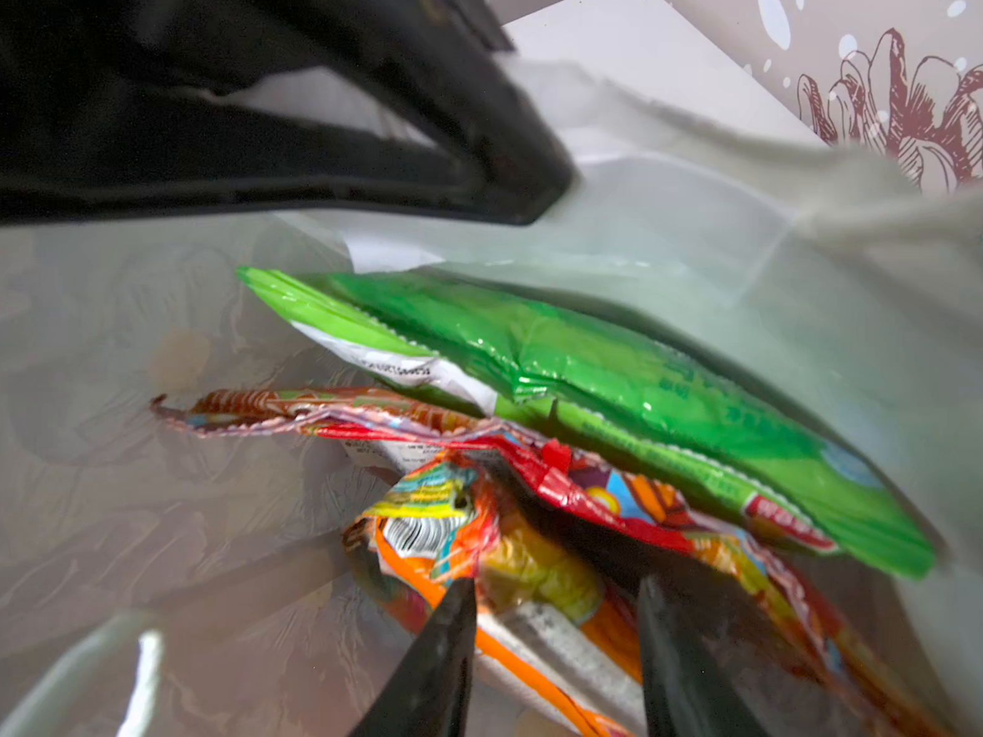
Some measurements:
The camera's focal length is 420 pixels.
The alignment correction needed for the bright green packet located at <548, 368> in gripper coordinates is 0.003 m to the left and 0.039 m up.
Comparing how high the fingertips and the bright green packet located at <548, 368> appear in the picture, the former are lower.
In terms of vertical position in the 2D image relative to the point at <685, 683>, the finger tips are further up.
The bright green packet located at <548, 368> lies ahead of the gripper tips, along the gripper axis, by 0.029 m.
